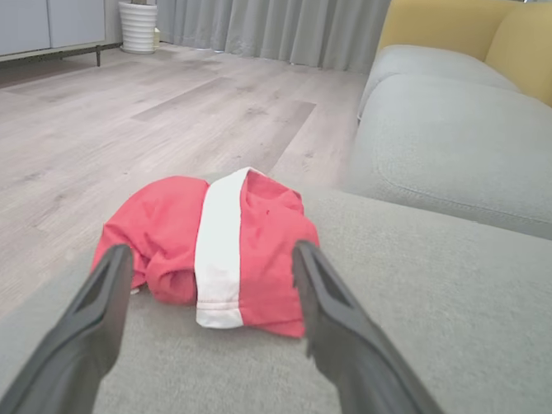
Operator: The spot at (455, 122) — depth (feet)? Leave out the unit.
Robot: 3.1
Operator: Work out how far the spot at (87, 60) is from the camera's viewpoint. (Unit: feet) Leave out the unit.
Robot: 9.1
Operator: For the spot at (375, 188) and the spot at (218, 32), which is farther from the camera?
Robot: spot at (218, 32)
